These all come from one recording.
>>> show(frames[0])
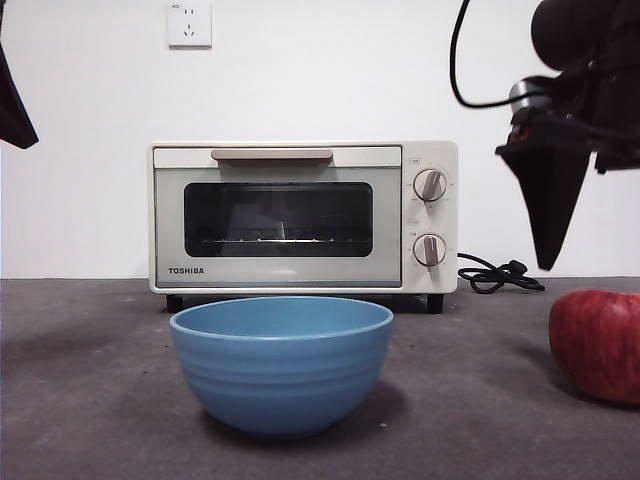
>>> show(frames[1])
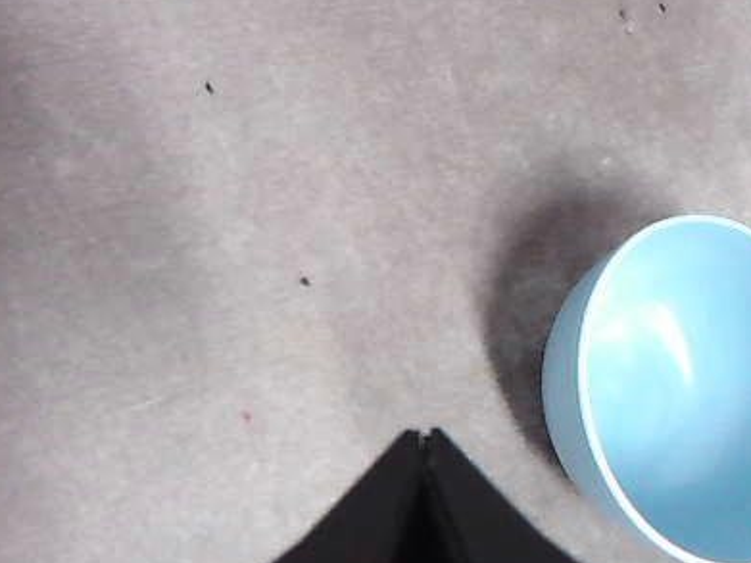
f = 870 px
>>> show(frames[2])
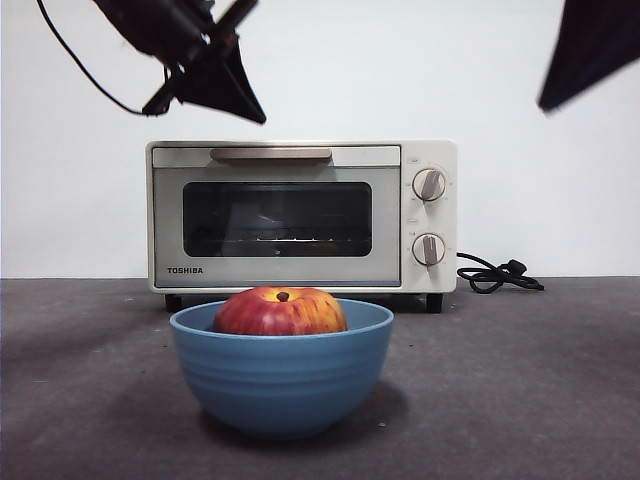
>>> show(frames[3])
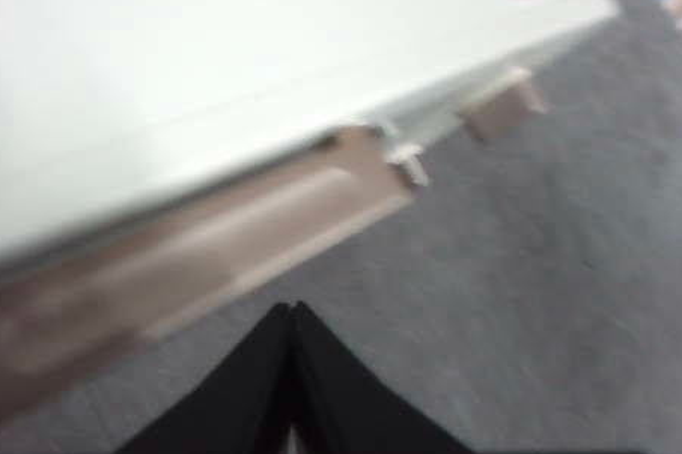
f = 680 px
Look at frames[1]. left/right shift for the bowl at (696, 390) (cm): right: 11.0
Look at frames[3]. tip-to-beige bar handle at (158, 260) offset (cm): left: 3.0 / up: 0.2 / forward: 3.3
